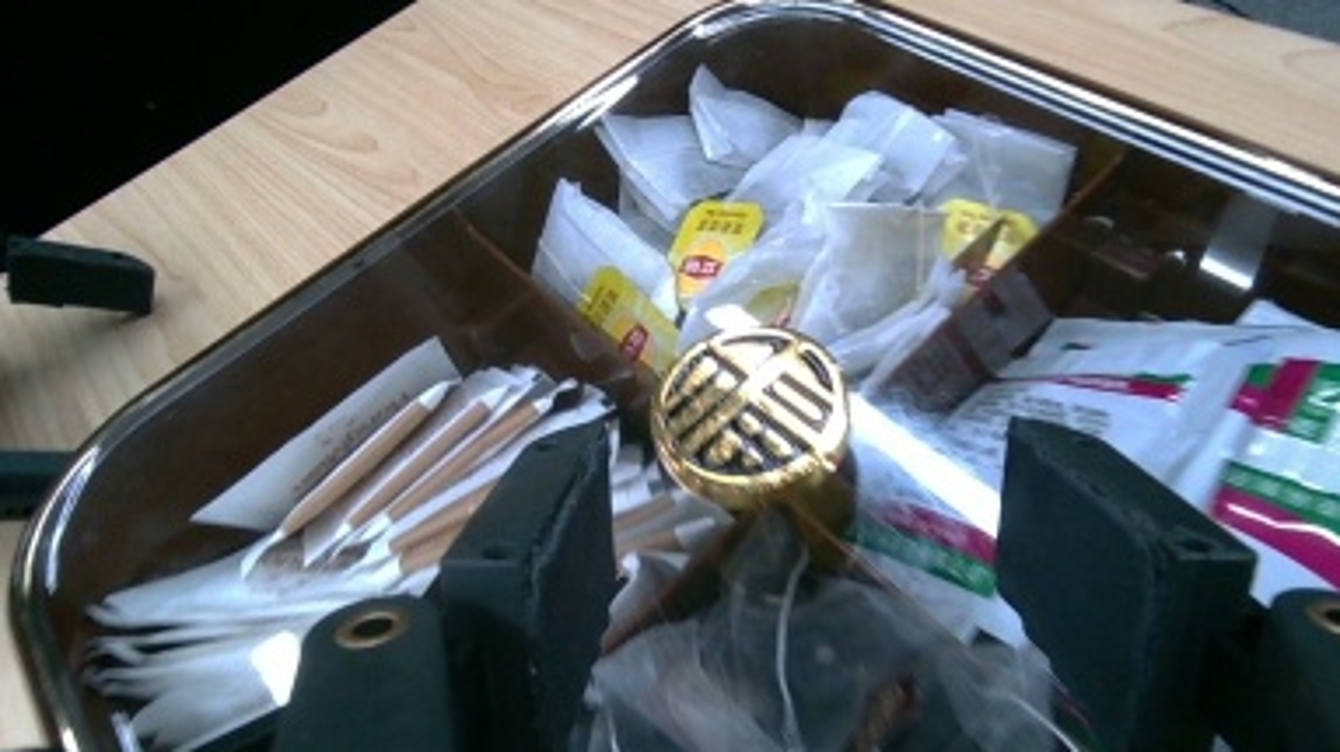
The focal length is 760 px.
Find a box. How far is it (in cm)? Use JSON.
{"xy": [106, 480], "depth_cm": 17.2}
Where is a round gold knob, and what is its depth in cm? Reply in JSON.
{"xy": [753, 417], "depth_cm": 12.7}
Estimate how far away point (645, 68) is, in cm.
22.4
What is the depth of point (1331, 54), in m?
0.263
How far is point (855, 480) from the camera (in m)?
0.156
